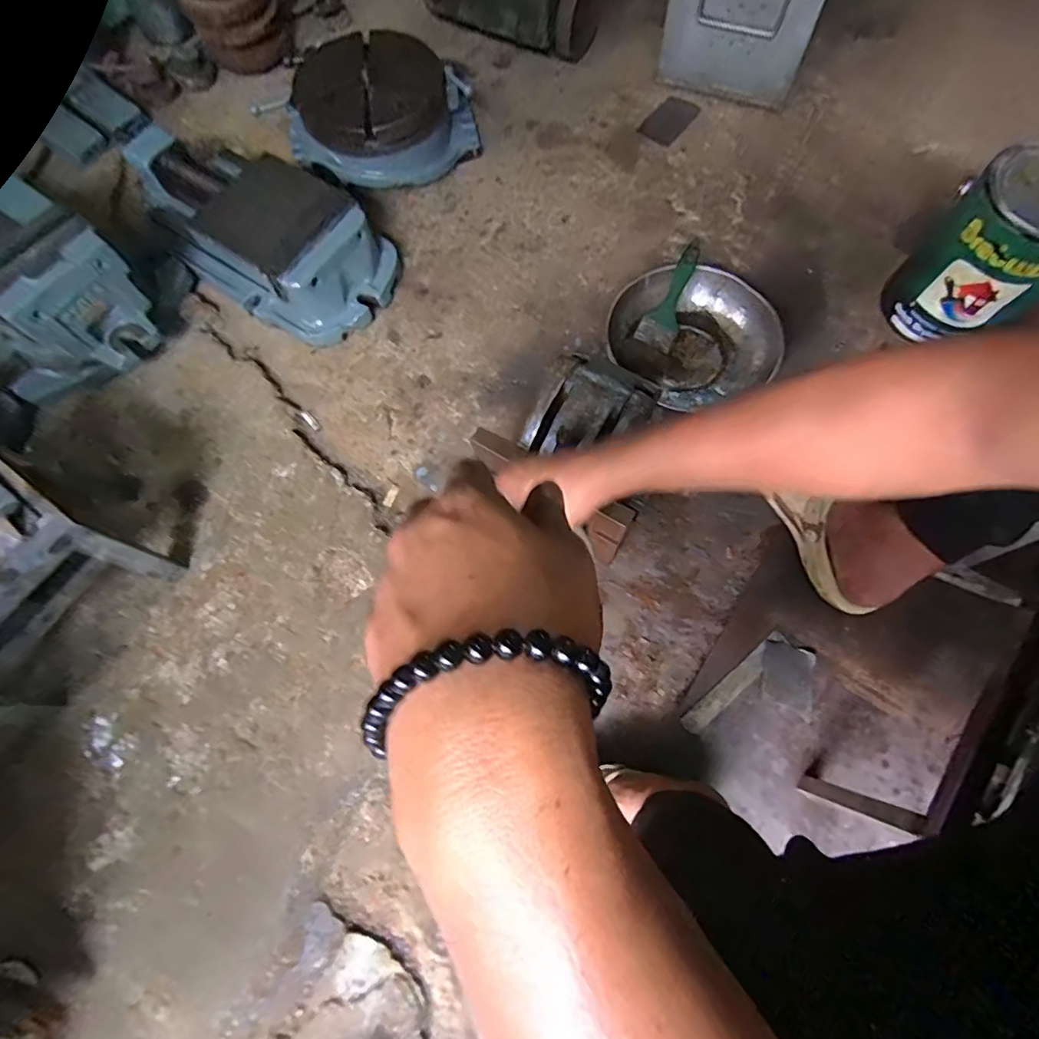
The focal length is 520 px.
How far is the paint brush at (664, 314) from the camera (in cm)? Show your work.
Edge pixels: (698, 240), (646, 345)
Actual size across the line of sight ≈ 17.6 cm
Size in pixels = √((698 − 646)² + (345 − 240)²) = 117 px
Distance from the camera = focal length × actual size ÷ size in pixels = 520 × 17.6 ÷ 117 = 78.2 cm
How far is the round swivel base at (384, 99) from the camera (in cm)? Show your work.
Edge pixels: (286, 109), (473, 109)
Actual size across the line of sight ≈ 32.6 cm
Size in pixels = 473 − 286 = 187 px
Distance from the camera = focal length × actual size ÷ size in pixels = 520 × 32.6 ÷ 187 = 90.7 cm
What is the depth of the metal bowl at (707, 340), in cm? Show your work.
Edge pixels: (605, 338), (785, 338)
Actual size across the line of sight ≈ 26.9 cm
Size in pixels = 785 − 605 = 180 px
Distance from the camera = focal length × actual size ÷ size in pixels = 520 × 26.9 ÷ 180 = 77.7 cm
